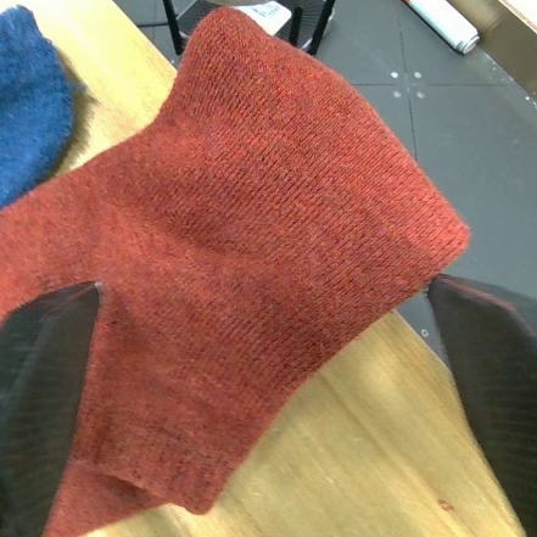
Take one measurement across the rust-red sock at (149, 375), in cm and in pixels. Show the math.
Real span ≈ 8.6 cm
Edge pixels: (9, 207), (231, 474)
Span in pixels = √((231 - 9)² + (474 - 207)²) = 347 px
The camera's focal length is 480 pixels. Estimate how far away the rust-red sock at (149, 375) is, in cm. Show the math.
Depth = focal length × real span / span in pixels = 480 × 8.6 / 347 = 11.9 cm
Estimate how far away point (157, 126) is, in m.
0.117
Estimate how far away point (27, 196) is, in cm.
12.5
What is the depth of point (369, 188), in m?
0.104
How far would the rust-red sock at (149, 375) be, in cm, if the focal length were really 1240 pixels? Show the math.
Depth = focal length × real span / span in pixels = 1240 × 8.6 / 347 = 30.7 cm
